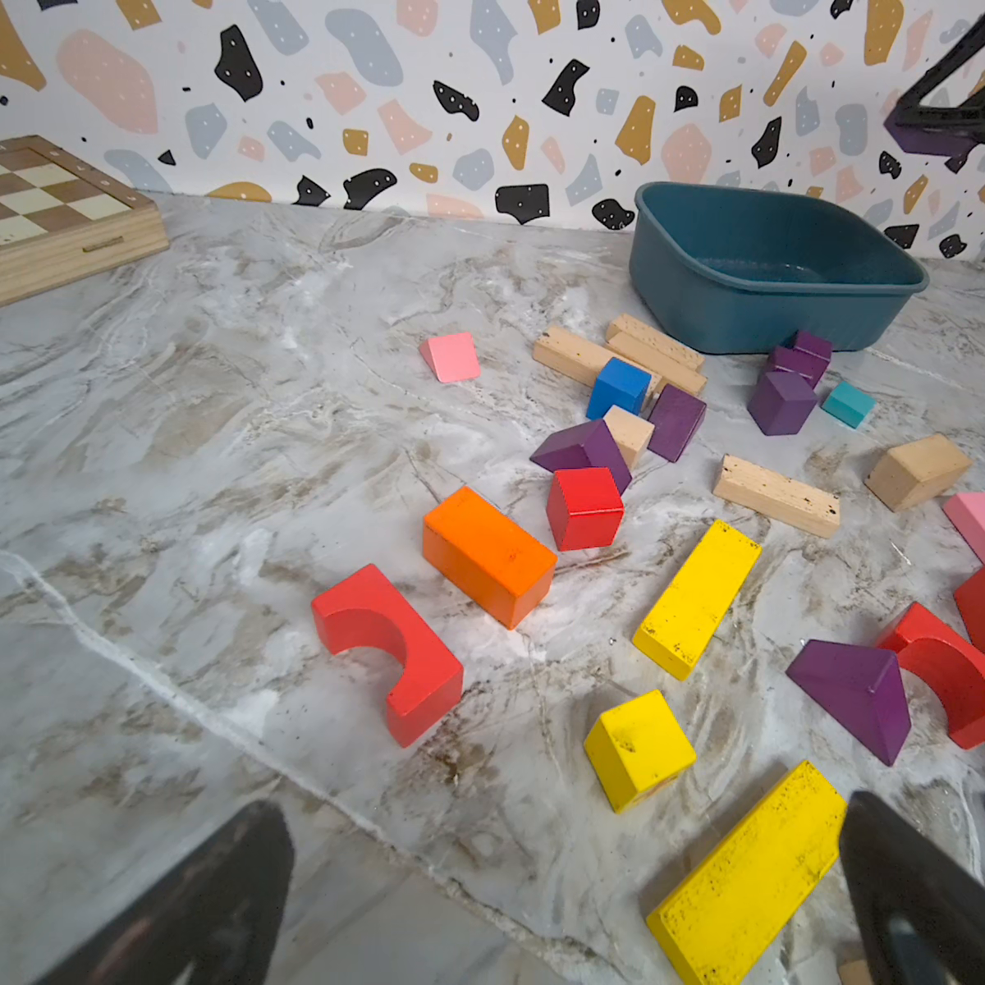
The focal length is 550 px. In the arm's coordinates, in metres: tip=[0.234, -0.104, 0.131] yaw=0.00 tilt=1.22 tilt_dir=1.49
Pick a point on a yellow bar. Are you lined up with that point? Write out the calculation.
Yellow bar: at (749, 871)
Going straight down, the gripper lands at: (493, 932)
Error right in the image ≈ 0.086 m
Error up in the image ≈ 0.016 m
Image right, in the arm's axes = (cos(yaw), sin(yaw)) = (cos(0.00), sin(0.00)) = (1.000, 0.000)
Image up, in the arm's axes = (-sin(yaw), cos(yaw)) = (0.000, 1.000)
Move = error right × image right + error up × image up = 0.086 × (1.000, 0.000) + 0.016 × (0.000, 1.000) = (0.086, 0.016) m
Target = tip + move = (0.234, -0.104) + (0.086, 0.016) = (0.320, -0.088) m
Distance to move = √(0.086² + 0.016²) = 0.087 m
Lined up (within 0.02 m)? 0.087 ≥ 0.02, so no
